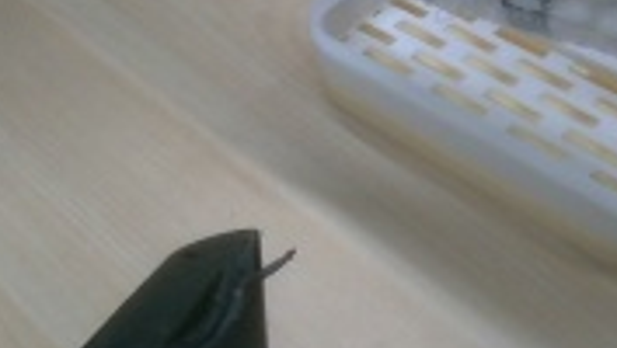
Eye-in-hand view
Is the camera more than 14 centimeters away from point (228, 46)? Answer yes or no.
Yes.
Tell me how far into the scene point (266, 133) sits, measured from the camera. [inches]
Estimated at 10.8 inches.
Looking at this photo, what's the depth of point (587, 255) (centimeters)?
Estimated at 21.9 centimeters.
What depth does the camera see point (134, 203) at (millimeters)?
It's 265 millimeters away.
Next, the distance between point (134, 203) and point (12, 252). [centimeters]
Approximately 4.0 centimeters.
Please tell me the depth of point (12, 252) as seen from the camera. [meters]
I'd say 0.261 meters.
